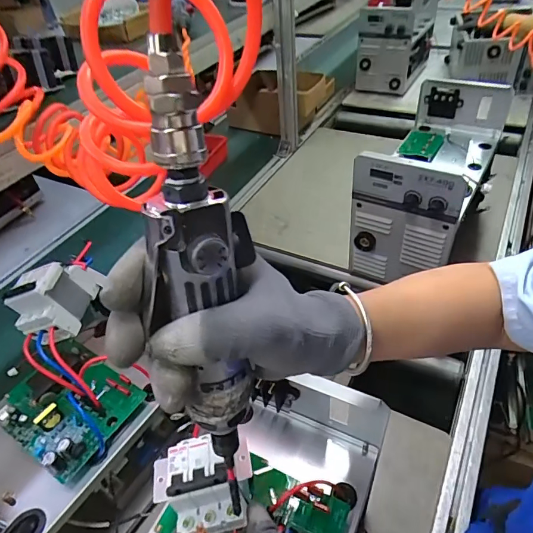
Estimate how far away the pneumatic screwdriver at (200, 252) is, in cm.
21.2
